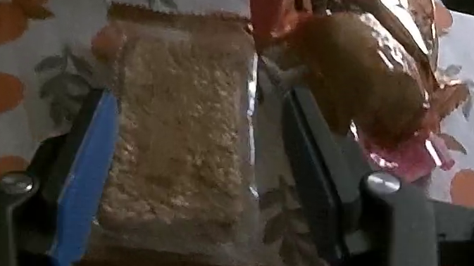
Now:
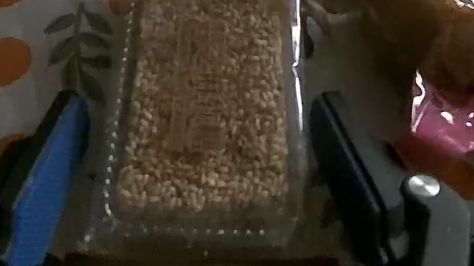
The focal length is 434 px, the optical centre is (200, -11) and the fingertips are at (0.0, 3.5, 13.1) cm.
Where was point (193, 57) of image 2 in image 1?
[167, 101]
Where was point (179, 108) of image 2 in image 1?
[155, 142]
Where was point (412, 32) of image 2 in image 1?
[350, 88]
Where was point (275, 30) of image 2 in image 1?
[234, 83]
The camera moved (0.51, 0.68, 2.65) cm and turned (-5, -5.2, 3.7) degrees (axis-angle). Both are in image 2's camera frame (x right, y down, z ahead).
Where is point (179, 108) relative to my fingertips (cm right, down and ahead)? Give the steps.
In image 1: (155, 142)
Lens distortion: too large to triangulate
Depth by eye ≈ 10.6 cm
Right of the camera = (x − centre x) × depth ÷ focal length = (179 − 200) × 10.6 ÷ 434 = -0.5 cm
Down from the camera = (y − centre y) × depth ÷ focal length = (108 − (-11)) × 10.6 ÷ 434 = 2.9 cm
From the fingertips = (right, down, depth) − fingertips = (-0.5, 2.9, 10.6) − (0.0, 3.5, 13.1) = (-0.5, -0.6, -2.5) cm
Would closing now pinch that exact spot? maybe
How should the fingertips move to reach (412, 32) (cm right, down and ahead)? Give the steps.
In image 1: (350, 88)
Lens distortion: too large to triangulate
Depth by eye ≈ 11.2 cm
Right of the camera ≈ 6.0 cm
Down from the camera ≈ 1.2 cm
From the fingertips = (right, down, depth) − fingertips = (6.0, 1.2, 11.2) − (0.0, 3.5, 13.1) = (6.0, -2.3, -1.9) cm
Would closing now pinch that exact spot? no
